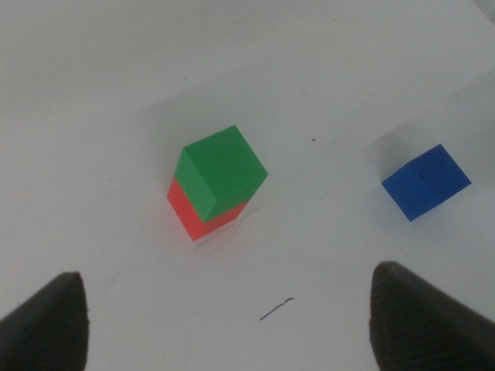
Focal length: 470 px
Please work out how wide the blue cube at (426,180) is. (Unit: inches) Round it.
2 inches wide.

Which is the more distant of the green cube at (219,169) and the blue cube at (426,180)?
I'd go with the blue cube.

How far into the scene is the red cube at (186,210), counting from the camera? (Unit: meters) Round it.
About 0.40 meters.

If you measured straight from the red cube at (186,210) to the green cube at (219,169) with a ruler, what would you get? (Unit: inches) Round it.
Somewhere around 3 inches.

